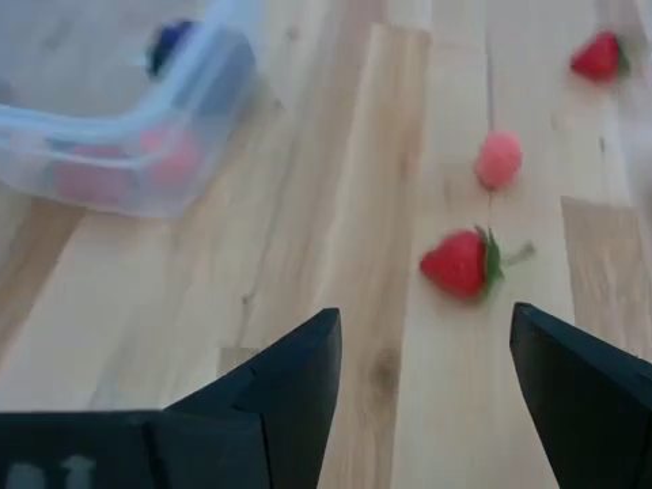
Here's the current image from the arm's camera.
Prompt: Which is further off, the small strawberry near (462,265) or the red strawberry near (601,63)?
Response: The red strawberry.

